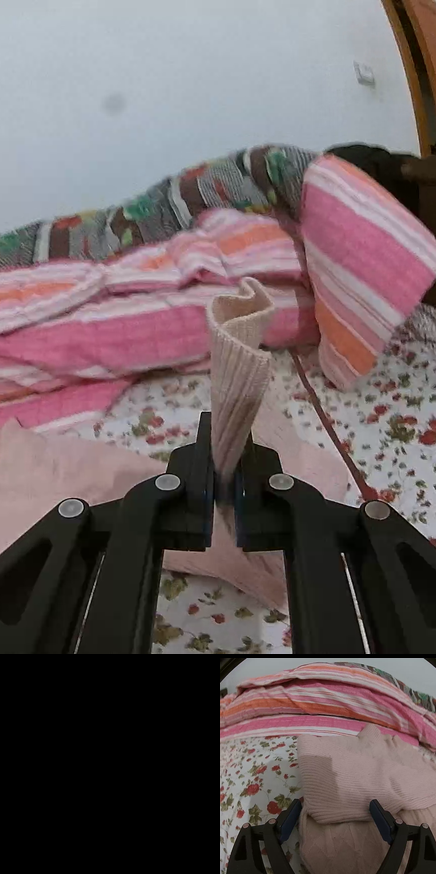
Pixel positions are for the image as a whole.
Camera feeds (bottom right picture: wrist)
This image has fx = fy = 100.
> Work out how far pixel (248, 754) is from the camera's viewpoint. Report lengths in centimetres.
16.9 cm
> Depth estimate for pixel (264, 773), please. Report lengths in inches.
5.4 in
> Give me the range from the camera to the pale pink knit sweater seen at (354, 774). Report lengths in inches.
5.5 in
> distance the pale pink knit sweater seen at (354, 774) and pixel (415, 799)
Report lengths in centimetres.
11.0 cm
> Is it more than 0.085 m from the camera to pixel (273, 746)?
yes
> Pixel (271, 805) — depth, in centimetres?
10.1 cm
